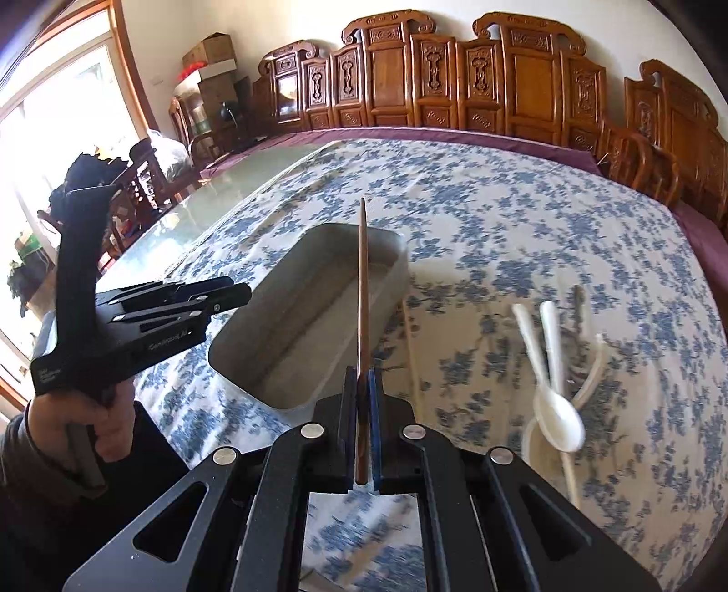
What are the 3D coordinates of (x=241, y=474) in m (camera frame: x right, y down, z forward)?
(-0.033, 0.046, 0.062)

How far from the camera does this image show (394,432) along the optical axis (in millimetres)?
81

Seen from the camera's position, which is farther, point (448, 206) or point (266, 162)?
point (266, 162)

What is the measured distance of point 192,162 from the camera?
56.12 inches

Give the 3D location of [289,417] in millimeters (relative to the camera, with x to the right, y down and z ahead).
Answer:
(-53, 80, 188)

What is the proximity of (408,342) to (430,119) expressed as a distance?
129.1 centimetres

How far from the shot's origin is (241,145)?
1526 mm

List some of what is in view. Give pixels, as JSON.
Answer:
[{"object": "dark brown chopstick", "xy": [363, 283]}]

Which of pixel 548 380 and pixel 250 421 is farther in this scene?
pixel 250 421

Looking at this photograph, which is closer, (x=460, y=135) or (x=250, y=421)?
(x=250, y=421)

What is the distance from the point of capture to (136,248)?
59.1 centimetres

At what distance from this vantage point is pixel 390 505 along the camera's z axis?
0.17 m

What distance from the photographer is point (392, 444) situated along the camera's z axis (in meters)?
0.08

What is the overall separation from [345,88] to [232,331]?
1554 millimetres

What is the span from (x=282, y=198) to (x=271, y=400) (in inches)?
16.80

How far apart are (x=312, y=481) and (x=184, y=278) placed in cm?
46.3

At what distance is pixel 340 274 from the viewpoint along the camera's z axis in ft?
1.10

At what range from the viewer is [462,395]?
0.22 metres
